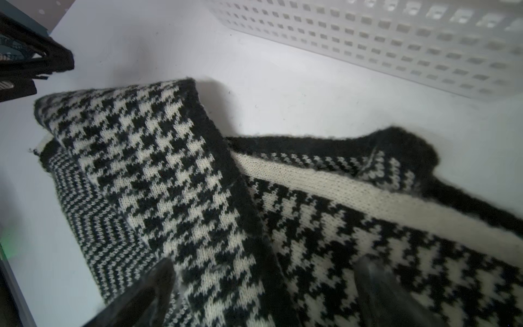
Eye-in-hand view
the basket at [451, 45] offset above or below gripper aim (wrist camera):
10 cm up.
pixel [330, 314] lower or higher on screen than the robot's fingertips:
Lower.
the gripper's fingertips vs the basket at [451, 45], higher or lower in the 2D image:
Lower.
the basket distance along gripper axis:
6 cm.
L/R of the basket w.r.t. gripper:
Right.
